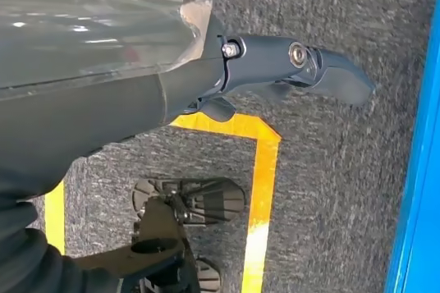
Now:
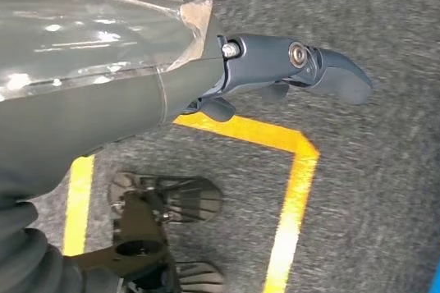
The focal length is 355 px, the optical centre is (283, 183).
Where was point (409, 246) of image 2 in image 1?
[383, 223]
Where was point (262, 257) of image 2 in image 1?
[236, 246]
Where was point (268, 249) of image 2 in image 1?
[242, 238]
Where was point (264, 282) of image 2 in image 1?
[242, 272]
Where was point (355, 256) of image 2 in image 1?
[330, 238]
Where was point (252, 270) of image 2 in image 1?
[228, 260]
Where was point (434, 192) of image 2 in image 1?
[402, 165]
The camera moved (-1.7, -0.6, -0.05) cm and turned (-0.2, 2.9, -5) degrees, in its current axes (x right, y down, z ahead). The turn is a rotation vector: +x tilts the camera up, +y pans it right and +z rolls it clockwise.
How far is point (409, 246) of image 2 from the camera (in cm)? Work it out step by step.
Match in image 1: (383, 223)
Lens distortion: small
Corrected for the turn = (383, 223) rotated by (0.2, -2.9, 5) degrees = (360, 229)
Disparity in x = 360 − 409 = -49 px
Pixels from centre = 360 − 283 = 77 px
Depth = (focal length × move right − pixels from centre × move ahead) ÷ disparity = (355 × (-1.7) − 77 × (-0.05)) ÷ (-49) = (-603.5 − (-3.85)) ÷ (-49) = -599.65 ÷ (-49) = 12.2 cm
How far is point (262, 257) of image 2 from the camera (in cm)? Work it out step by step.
Match in image 1: (236, 246)
Lens distortion: small
Corrected for the turn = (236, 246) rotated by (0.2, -2.9, 5) degrees = (212, 240)
Disparity in x = 212 − 262 = -50 px
Pixels from centre = 212 − 283 = -71 px
Depth = (focal length × move right − pixels from centre × move ahead) ÷ disparity = (355 × (-1.7) − (-71) × (-0.05)) ÷ (-50) = (-603.5 − 3.55) ÷ (-50) = -607.05 ÷ (-50) = 12.1 cm
